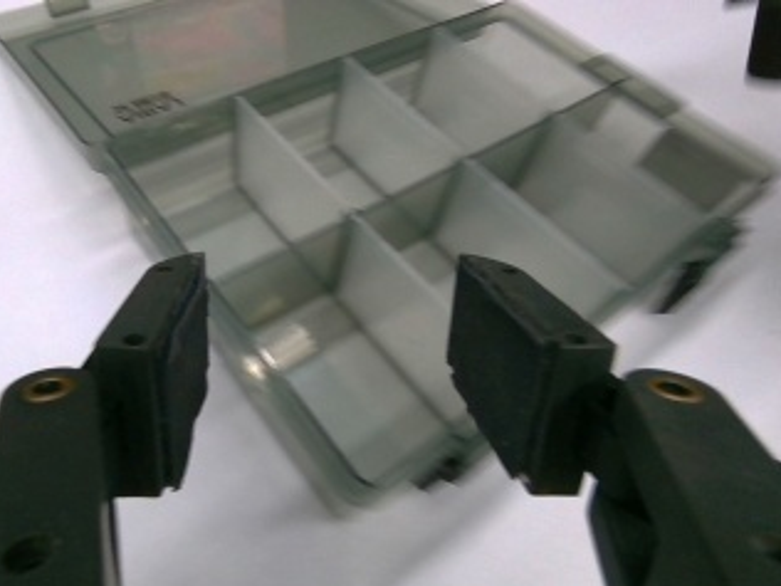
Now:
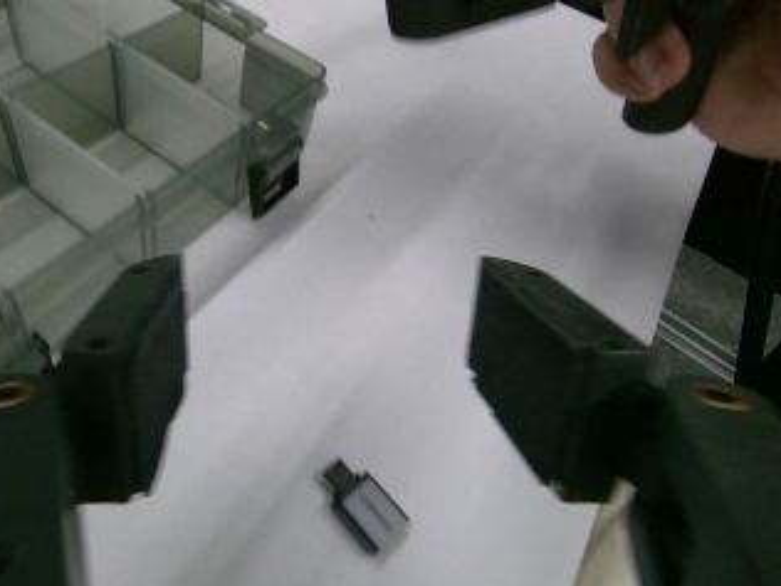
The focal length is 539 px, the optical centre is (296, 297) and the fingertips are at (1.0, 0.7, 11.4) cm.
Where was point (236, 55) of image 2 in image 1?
[645, 133]
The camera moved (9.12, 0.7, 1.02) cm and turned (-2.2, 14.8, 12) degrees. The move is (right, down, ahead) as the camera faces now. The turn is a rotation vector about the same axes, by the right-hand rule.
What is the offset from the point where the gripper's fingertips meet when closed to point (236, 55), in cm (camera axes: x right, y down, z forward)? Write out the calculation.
Same point in image 1: (645, 133)
Lens distortion: small
Without the rotation = (645, 133) rotated by (2.2, -14.8, -12) degrees = (439, 81)
Parallax in x = 439 - 236 = 203 px
Pixels from centre = 439 - 296 = 143 px
Depth = (focal length · move right - pixels from centre · move ahead) / parallax = (539 · 9.12 - 143 · 1.02) / 203 = (4915.68 - 145.86) / 203 = 4769.82 / 203 = 23.5 cm
Right of the camera = (x - centre x) · depth / focal length = (236 - 296) · 23.5 / 539 = -2.6 cm
Down from the camera = (y - centre y) · depth / focal length = (55 - 297) · 23.5 / 539 = -10.6 cm
Offset = (right, down, depth) - fingertips = (-2.6, -10.6, 23.5) - (1.0, 0.7, 11.4) = (-3.6, -11.3, 12.1) cm
Between the fingers? no
